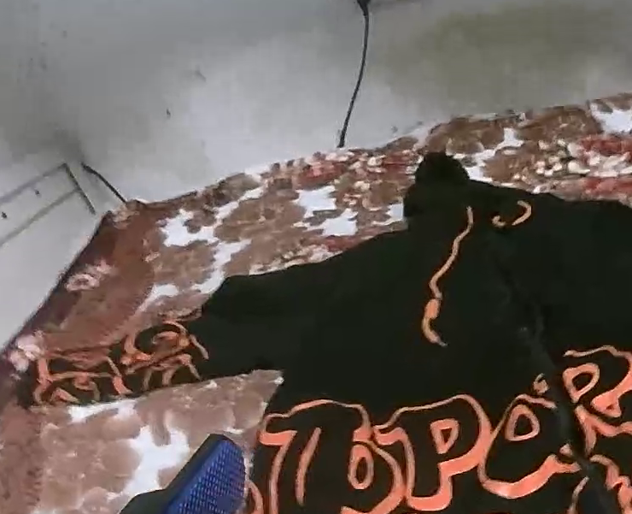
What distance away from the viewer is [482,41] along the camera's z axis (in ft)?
3.79

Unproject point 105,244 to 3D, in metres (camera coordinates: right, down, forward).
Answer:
(-0.539, -0.039, 1.254)

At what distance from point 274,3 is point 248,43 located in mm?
117

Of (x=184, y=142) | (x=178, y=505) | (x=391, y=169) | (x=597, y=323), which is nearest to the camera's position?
(x=178, y=505)

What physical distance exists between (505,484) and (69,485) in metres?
0.45

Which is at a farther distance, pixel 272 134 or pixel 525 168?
pixel 272 134

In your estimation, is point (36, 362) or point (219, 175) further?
point (219, 175)

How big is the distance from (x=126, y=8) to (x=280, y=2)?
1.421 ft

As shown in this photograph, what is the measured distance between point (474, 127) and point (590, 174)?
1.082 ft

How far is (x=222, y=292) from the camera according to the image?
80.5cm

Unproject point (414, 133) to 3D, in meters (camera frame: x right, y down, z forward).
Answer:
(0.235, -0.306, 1.260)

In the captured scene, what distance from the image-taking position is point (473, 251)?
728 millimetres

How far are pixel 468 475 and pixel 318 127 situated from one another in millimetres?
1074

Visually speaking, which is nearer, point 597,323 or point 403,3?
point 597,323

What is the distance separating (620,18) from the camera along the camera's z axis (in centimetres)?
105.8

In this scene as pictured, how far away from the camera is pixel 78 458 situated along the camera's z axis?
540 millimetres

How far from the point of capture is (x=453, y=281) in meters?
0.68

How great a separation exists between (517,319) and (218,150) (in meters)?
1.02

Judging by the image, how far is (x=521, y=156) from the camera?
3.501 feet

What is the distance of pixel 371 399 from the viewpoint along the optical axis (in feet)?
1.58

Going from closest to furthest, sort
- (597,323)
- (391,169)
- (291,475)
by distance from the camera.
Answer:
(291,475), (597,323), (391,169)

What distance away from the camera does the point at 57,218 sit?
126.4cm

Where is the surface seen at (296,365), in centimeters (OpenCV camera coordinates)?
(-2.3, 11.5, 56.0)
